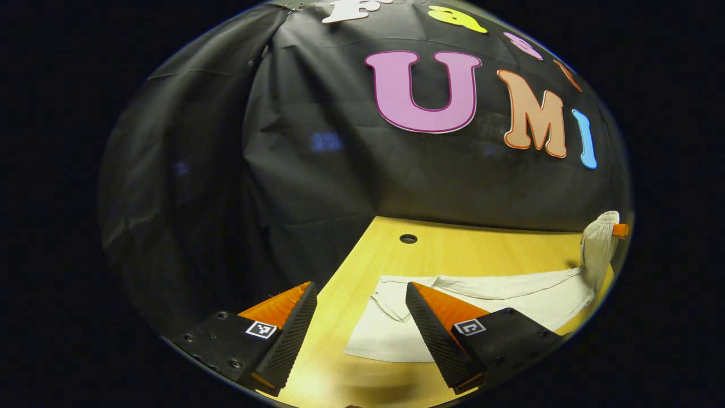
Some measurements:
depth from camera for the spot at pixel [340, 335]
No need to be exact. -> 8 in.
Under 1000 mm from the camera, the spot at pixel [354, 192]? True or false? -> True.
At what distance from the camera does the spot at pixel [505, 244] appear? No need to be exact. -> 16 in.
